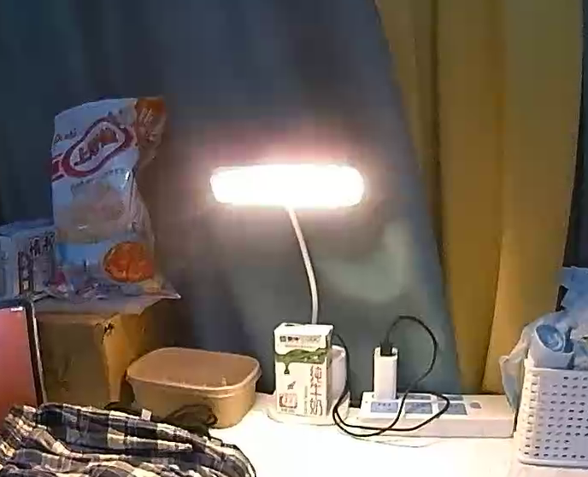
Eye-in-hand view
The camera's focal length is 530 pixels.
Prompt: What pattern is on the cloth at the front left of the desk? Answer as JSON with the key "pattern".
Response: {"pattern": "plaid"}

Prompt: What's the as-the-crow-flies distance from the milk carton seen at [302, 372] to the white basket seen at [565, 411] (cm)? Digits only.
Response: 30.7

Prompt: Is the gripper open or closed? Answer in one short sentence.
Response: No gripper can be seen in the photo, so it isn't possible to tell.

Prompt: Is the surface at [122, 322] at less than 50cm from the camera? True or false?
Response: False

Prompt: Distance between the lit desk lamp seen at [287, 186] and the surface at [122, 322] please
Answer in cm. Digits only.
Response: 28.8

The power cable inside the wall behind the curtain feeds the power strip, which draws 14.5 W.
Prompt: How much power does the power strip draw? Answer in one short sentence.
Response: The power strip draws 14.5 W.

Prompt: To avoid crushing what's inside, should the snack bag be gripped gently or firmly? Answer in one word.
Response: Gently

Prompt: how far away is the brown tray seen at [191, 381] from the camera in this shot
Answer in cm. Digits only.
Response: 62.8

